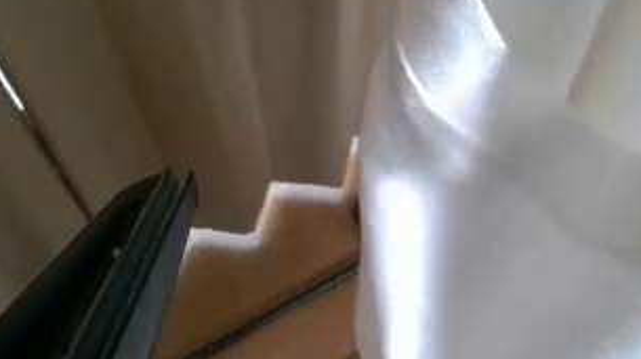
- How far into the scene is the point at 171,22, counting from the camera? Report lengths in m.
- It's about 0.780 meters away.
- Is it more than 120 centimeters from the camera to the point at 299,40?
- no
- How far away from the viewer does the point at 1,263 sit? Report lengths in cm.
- Approximately 96.2 centimeters.
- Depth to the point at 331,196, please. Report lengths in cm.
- The point at 331,196 sits about 126.1 centimeters away.
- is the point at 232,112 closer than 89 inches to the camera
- yes
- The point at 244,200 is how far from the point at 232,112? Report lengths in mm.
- Around 212 millimeters, point to point.
